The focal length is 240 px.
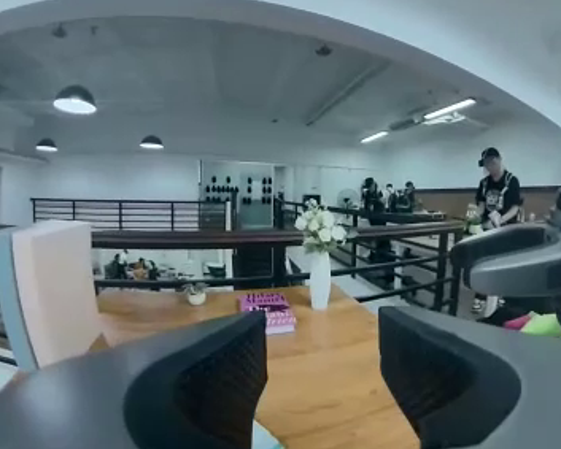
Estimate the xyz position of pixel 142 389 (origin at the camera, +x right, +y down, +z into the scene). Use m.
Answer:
(-0.031, 0.037, 0.047)

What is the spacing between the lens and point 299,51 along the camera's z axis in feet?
9.712

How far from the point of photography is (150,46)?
2776mm

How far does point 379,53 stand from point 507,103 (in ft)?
5.170

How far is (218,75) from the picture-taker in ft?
12.068

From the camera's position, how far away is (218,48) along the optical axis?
2.952m

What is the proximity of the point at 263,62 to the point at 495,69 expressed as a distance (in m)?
3.181

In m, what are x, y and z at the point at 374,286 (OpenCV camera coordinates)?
(1.055, 0.735, 2.608)

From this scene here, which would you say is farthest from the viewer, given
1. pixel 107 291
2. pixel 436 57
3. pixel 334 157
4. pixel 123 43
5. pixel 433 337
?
pixel 334 157

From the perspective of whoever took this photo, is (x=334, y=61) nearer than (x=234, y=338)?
No

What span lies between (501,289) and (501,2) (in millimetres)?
3351

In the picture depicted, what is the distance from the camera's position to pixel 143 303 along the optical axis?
0.838 metres

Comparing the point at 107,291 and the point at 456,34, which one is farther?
the point at 456,34

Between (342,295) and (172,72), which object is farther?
(172,72)

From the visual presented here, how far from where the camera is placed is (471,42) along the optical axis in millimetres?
1188

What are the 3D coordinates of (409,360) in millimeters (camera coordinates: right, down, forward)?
(43, 49, 72)

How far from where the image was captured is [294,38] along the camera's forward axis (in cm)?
269.1

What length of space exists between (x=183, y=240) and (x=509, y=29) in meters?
3.408

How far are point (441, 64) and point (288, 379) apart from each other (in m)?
1.927

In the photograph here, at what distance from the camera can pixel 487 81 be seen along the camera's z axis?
1252 mm

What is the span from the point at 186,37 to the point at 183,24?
0.258 metres

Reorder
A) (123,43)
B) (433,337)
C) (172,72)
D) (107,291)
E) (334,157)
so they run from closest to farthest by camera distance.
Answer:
(433,337) < (107,291) < (123,43) < (172,72) < (334,157)

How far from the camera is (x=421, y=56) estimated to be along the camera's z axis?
3.810 feet
